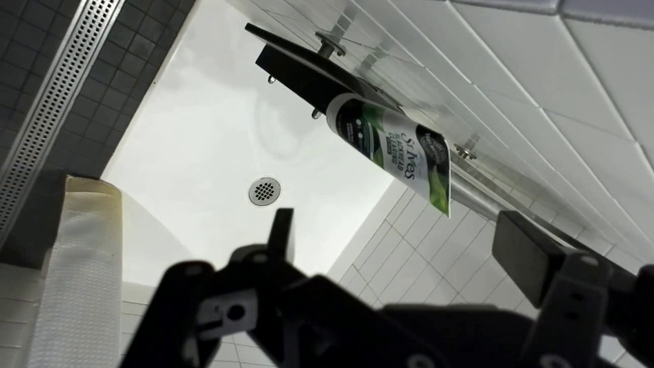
The range from the camera to the drain is 1.36 meters.
For the drain, the width is 0.12 meters.
